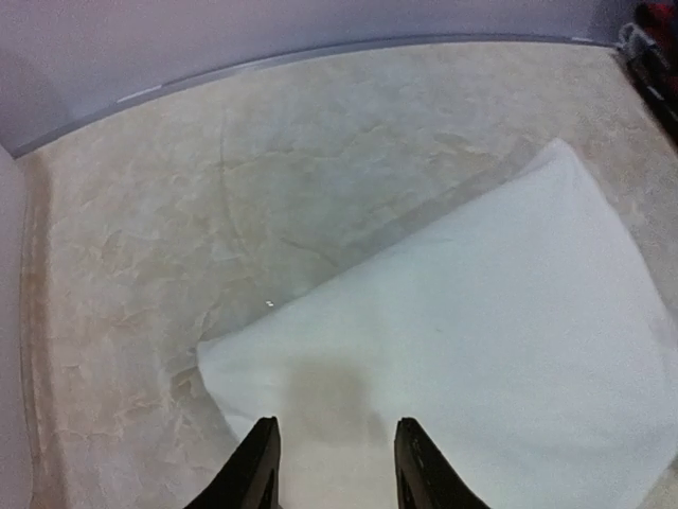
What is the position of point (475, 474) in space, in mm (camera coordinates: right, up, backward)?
(80, -130, -170)

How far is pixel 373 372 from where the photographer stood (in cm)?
18.3

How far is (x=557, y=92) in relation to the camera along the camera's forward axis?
0.277 metres

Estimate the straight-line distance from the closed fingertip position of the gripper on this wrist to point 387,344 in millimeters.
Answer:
100

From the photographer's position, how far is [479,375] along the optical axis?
0.624ft

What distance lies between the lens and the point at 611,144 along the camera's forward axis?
26.0 cm

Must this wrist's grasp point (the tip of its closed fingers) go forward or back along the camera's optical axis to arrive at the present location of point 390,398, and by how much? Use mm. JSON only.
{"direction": "forward", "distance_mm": 88}

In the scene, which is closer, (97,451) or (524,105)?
(97,451)

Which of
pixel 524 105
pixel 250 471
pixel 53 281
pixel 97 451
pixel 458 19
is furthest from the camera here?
pixel 458 19

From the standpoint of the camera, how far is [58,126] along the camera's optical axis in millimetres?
248

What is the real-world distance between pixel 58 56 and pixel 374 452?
35.3cm

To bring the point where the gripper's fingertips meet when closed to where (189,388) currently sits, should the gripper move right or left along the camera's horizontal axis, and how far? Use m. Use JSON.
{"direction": "left", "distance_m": 0.084}

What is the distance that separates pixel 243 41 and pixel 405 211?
0.196 metres

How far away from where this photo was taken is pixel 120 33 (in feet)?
0.682

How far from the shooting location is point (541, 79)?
0.925ft

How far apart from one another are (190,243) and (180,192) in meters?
0.039

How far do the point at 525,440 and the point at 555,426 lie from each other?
23mm

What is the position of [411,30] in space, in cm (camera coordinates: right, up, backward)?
(7.2, 20.9, -29.7)

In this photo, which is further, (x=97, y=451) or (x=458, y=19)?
(x=458, y=19)

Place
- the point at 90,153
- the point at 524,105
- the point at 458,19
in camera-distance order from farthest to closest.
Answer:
the point at 458,19 > the point at 524,105 > the point at 90,153

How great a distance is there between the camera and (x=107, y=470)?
0.160m

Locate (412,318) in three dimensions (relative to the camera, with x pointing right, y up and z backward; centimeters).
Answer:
(4.3, -3.9, -19.6)

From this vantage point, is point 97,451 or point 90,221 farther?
point 90,221

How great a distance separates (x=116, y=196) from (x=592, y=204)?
359 millimetres

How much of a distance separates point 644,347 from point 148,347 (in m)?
0.344

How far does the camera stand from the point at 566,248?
0.221 metres

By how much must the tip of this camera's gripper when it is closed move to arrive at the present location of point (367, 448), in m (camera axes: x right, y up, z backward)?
(0.016, -0.051, -0.076)
